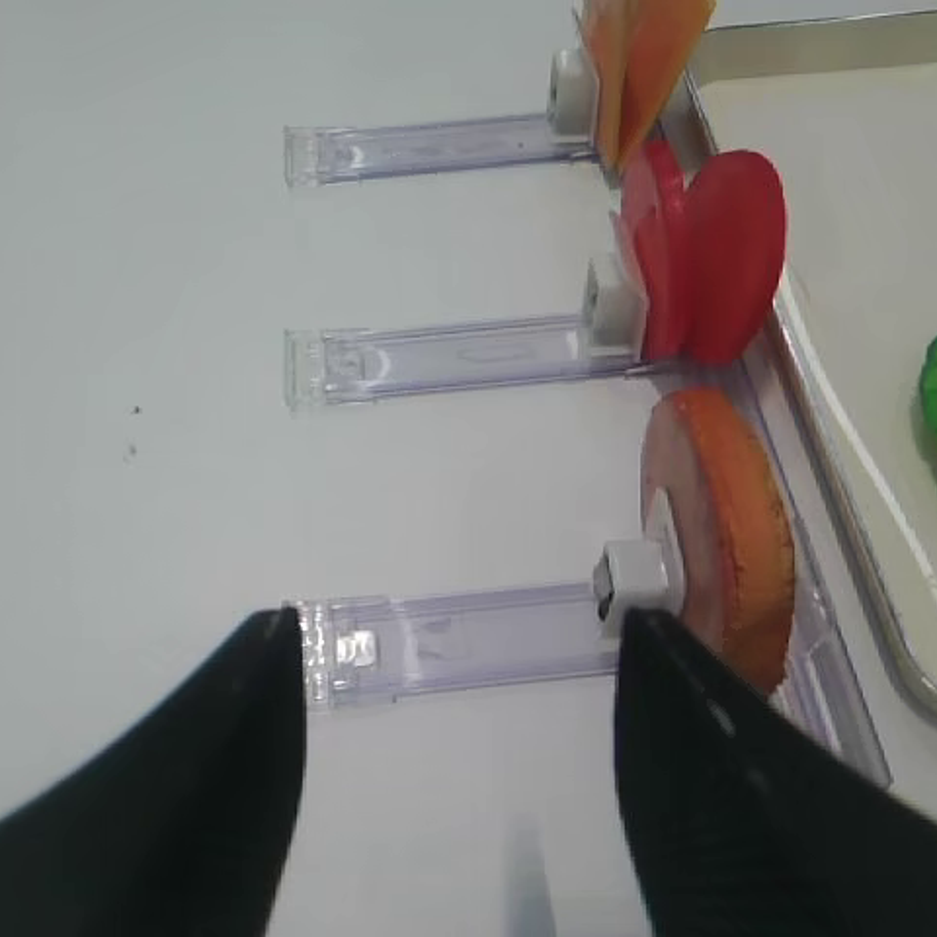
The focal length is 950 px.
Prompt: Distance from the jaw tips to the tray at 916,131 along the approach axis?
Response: 37.8 centimeters

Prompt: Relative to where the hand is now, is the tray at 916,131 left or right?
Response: right

